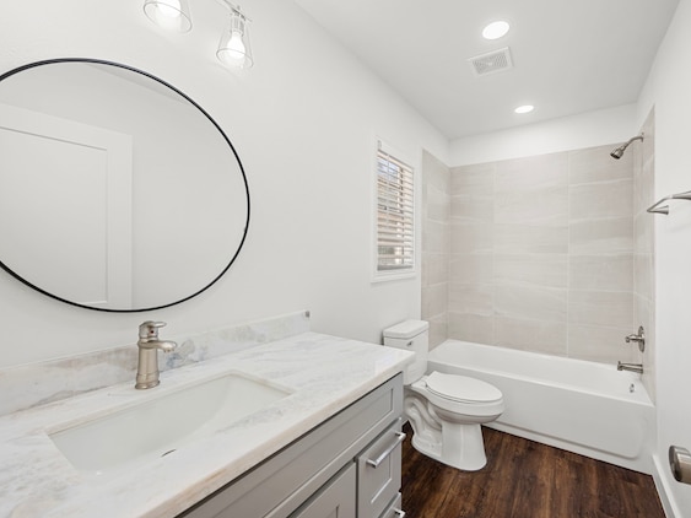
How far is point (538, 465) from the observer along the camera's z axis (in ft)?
6.58

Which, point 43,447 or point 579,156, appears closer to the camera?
point 43,447

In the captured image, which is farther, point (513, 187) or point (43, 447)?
point (513, 187)

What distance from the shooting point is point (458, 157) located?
3.37 m

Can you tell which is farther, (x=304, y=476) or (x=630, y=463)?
(x=630, y=463)

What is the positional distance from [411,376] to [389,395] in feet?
4.12

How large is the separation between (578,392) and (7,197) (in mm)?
2954

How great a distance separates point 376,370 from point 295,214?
877 millimetres

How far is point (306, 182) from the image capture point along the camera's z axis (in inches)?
65.7

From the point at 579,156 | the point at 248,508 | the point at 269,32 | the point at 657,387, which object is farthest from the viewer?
the point at 579,156

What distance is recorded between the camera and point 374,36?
6.05 feet

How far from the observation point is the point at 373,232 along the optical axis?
2.15 meters

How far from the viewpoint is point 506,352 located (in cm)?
300

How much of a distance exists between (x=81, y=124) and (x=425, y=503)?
221cm

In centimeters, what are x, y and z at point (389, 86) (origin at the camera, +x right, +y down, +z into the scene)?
(34, -128, 238)

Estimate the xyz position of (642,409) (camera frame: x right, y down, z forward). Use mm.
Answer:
(1866, 942, 1910)

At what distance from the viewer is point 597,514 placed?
159 centimetres

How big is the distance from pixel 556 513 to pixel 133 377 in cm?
207

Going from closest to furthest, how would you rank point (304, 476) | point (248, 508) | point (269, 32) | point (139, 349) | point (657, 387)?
point (248, 508) → point (304, 476) → point (139, 349) → point (269, 32) → point (657, 387)

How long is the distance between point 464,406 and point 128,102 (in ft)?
7.25

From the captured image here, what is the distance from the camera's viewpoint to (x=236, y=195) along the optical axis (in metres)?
1.33

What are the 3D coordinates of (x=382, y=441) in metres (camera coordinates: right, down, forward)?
(0.13, 0.62, 1.08)

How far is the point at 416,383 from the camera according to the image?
2.33 meters
